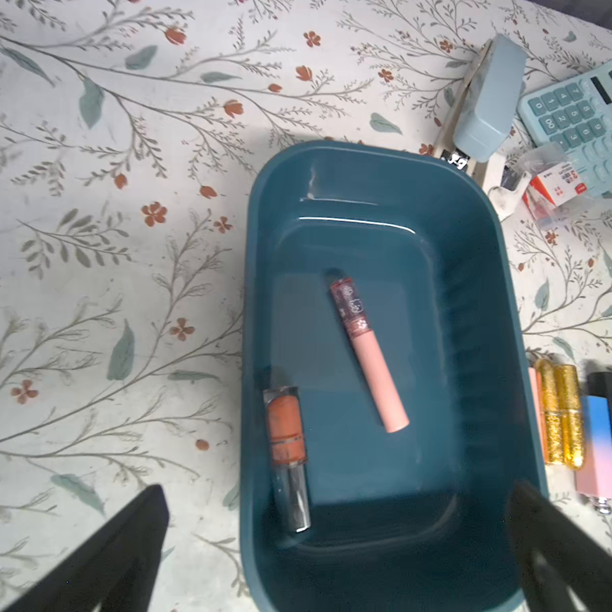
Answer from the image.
Moving from the small red-and-white packet at column 555, row 185 to the pink lipstick, does the horizontal pixel coordinate increase? no
Which direction, right or left from the camera's perspective, does the pink lipstick travel if someone pushes it directly away from the small red-and-white packet at column 555, row 185? left
Counting pixel columns from the left edge, does the teal storage box at column 428, row 317 come after the middle column? yes
If the camera's near clipping plane were pushed steadily outward, which of the small red-and-white packet at column 555, row 185 or the silver cap at column 287, row 445 would get clipped first? the silver cap
With fake shallow focus locked on the nearest part of the scene, which of the small red-and-white packet at column 555, row 185 or the silver cap at column 287, row 445 would look softer? the small red-and-white packet
